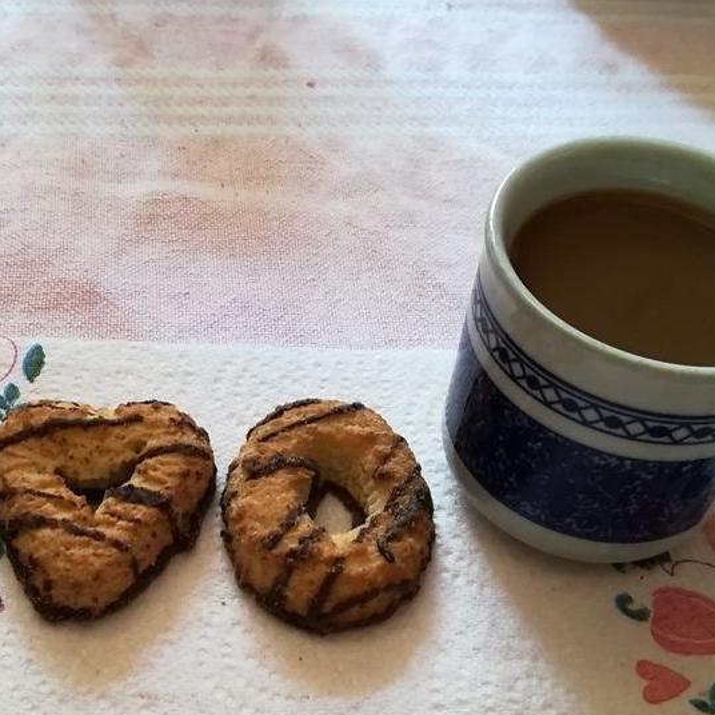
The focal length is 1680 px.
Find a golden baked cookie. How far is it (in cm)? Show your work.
Position in the image: (96, 496)
Edges: (10, 555), (203, 430)
Size in the image = sqrt((203 - 10)**2 + (555 - 430)**2) = 230 px
True size ~ 5.2 cm
Distance = focal length * true size / size in the image = 1680 * 5.2 / 230 = 38.0 cm
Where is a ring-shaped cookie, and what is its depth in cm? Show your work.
Position in the image: (303, 544)
Edges: (298, 402), (356, 626)
Size in the image = sqrt((356 - 298)**2 + (626 - 402)**2) = 231 px
True size ~ 5.2 cm
Distance = focal length * true size / size in the image = 1680 * 5.2 / 231 = 37.8 cm
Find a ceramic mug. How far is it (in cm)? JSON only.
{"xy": [650, 415], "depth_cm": 34.4}
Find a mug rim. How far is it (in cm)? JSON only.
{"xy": [640, 360], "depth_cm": 33.6}
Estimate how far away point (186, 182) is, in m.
0.493
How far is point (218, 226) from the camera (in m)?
0.481
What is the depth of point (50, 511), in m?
0.373
